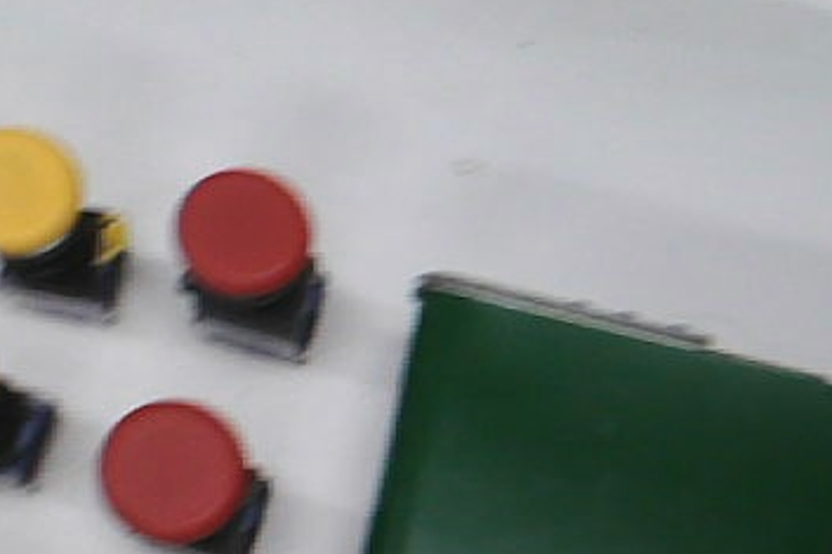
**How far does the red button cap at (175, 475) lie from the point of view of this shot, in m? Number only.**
0.290

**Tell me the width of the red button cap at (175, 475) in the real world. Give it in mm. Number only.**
37

